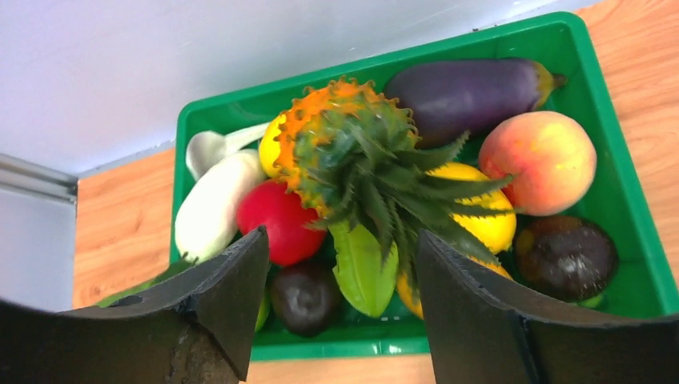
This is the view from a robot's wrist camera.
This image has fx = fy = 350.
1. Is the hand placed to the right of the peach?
no
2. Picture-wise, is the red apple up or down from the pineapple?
down
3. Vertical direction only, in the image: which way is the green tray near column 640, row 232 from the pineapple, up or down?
down
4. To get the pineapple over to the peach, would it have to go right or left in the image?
right
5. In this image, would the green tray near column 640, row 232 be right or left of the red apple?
right
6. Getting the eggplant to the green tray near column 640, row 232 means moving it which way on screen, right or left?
right
